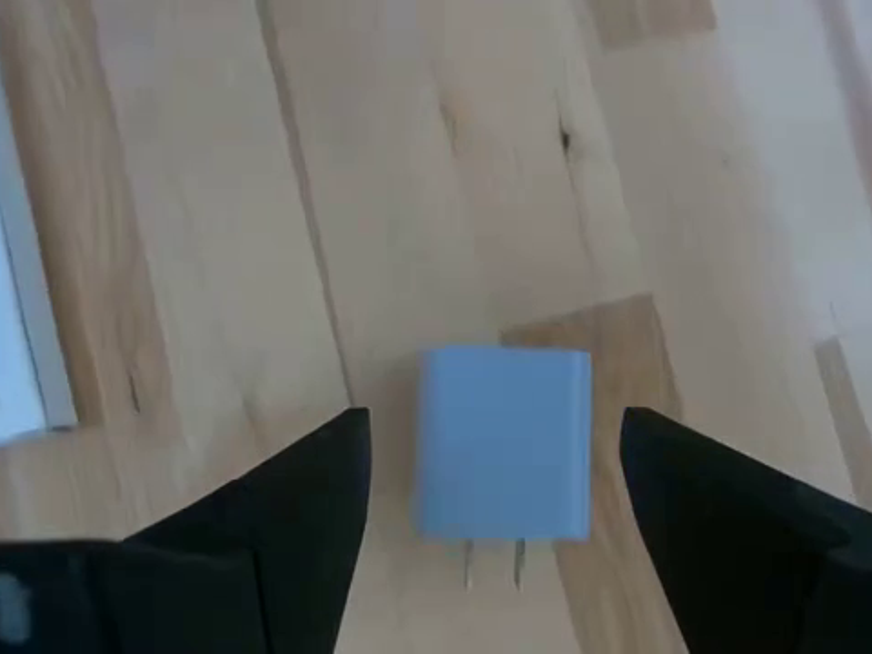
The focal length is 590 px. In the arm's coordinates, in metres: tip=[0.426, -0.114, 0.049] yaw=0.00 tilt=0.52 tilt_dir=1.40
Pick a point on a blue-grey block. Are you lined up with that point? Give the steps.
Blue-grey block: pixel (504, 445)
Spot straight below the gripper: (480, 434)
Offset right in the picture ≈ 0.006 m
Offset up in the picture ≈ -0.003 m
Picture right, in the arm's axes = (cos(yaw), sin(yaw)) = (cos(0.00), sin(0.00)) = (1.000, 0.000)
Picture up, in the arm's axes = (-sin(yaw), cos(yaw)) = (0.000, 1.000)
Move = offset right × picture right + offset up × picture up = 0.006 × (1.000, 0.000) + (-0.003) × (0.000, 1.000) = (0.006, -0.003) m
Target = tip + move = (0.426, -0.114) + (0.006, -0.003) = (0.432, -0.117) m
Distance to move = √(0.006² + (-0.003)²) = 0.007 m
Lined up (within 0.02 m)? 0.007 < 0.02, so yes
